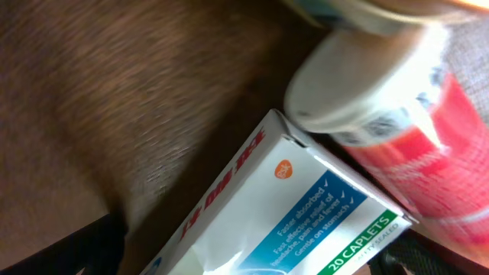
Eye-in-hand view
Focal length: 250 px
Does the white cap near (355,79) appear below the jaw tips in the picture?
No
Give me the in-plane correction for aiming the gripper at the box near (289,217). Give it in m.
right: 0.013 and up: 0.023
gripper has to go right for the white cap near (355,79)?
Yes
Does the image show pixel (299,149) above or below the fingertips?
Above
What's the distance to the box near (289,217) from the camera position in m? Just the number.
0.067
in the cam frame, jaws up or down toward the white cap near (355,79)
up
